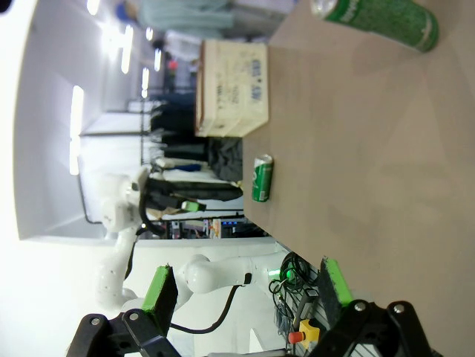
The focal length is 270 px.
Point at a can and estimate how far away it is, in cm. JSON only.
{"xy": [264, 161], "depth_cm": 75.9}
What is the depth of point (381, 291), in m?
0.307
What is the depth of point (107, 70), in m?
2.940
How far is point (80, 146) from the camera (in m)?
2.140
